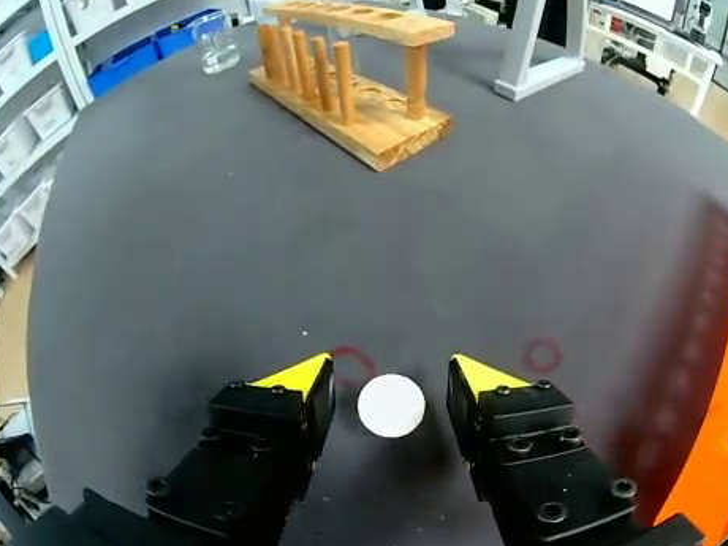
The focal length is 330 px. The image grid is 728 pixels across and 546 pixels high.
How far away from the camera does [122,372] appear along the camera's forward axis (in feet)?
0.47

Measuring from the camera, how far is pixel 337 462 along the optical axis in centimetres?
11.6

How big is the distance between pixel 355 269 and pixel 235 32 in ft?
2.27

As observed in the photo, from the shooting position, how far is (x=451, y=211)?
180mm

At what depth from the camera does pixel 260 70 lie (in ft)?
1.03

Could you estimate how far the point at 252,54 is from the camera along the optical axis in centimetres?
40.3

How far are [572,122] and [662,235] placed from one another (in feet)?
0.42

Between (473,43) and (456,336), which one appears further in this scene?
(473,43)

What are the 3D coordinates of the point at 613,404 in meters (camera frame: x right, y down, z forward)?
(0.105, 0.061, 0.107)

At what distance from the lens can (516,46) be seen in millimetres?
214

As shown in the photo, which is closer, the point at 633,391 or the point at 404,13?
the point at 633,391

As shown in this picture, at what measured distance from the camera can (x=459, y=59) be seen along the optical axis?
1.011ft

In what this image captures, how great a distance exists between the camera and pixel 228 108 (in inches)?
11.60

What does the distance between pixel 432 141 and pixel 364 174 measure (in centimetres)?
5.7

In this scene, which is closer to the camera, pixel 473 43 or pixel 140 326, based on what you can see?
pixel 140 326

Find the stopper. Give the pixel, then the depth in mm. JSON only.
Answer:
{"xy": [391, 405], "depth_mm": 102}

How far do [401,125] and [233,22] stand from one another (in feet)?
6.45

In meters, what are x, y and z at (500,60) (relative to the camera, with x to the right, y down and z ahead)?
(0.155, -0.242, 0.304)
